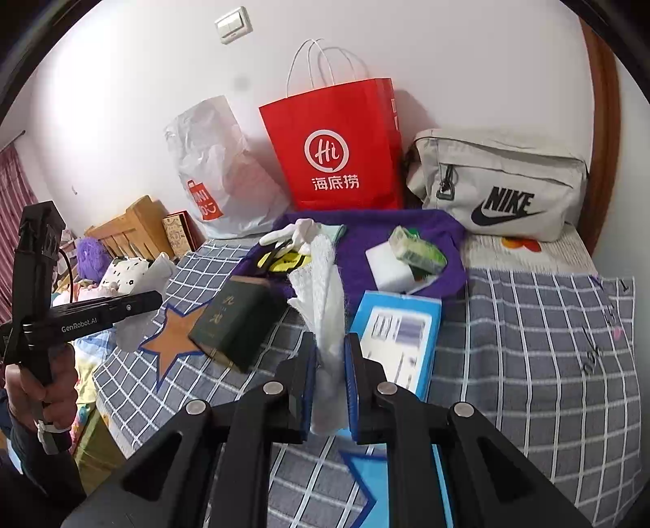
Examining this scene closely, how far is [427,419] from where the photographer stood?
0.223 feet

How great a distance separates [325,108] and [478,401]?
1.530 ft

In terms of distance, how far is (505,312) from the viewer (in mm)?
270

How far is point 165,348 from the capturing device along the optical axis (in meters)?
0.363

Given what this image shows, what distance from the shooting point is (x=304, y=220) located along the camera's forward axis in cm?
47.1

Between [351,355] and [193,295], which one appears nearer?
[351,355]

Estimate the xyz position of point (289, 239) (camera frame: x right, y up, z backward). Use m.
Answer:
(-0.072, 0.065, -0.432)

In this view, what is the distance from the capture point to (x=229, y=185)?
1.450ft

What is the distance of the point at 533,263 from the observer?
12.25 inches

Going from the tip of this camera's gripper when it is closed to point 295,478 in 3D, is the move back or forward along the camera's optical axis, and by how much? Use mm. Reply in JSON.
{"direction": "forward", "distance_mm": 63}

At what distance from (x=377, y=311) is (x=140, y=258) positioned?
1.385 metres

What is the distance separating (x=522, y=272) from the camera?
0.307 metres

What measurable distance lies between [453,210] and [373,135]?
186 mm

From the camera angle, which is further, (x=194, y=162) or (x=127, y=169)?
(x=127, y=169)

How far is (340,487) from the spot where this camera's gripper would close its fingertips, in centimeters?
17.5

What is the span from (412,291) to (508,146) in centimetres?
29.9

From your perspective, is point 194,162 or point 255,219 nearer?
point 194,162

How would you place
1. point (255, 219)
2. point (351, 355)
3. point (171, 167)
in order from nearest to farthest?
point (351, 355) < point (255, 219) < point (171, 167)

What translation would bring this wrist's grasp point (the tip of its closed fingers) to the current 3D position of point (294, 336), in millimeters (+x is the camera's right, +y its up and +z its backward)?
(-49, -45, -202)

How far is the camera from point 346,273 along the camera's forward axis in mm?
392

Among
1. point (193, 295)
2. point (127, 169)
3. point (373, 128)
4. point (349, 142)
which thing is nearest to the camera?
point (373, 128)

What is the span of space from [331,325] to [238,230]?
478mm

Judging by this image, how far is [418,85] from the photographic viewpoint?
36.0 centimetres

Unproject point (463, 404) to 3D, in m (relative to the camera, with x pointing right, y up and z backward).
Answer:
(0.045, -0.043, -0.068)

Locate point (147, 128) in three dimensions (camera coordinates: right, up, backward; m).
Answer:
(-0.647, 0.526, -0.589)

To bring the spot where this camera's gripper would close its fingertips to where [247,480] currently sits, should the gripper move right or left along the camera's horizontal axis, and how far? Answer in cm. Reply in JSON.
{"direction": "left", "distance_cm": 2.1}
